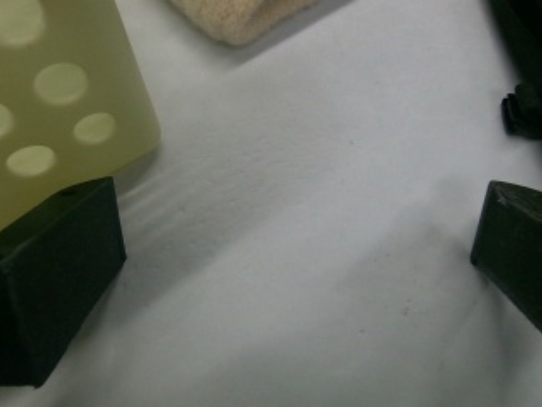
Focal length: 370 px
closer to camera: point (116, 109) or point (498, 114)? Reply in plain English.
Looking at point (116, 109) and point (498, 114), the camera sits closer to point (116, 109).

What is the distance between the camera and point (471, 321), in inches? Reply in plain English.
The distance between the lens and point (471, 321) is 3.6 in.

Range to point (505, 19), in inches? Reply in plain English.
From where the picture was taken, point (505, 19) is about 5.1 in away.

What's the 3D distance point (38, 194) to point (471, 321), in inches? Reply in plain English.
The distance separating point (38, 194) and point (471, 321) is roughly 4.4 in.

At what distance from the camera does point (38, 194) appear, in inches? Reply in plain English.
The camera sees point (38, 194) at a depth of 3.5 in.

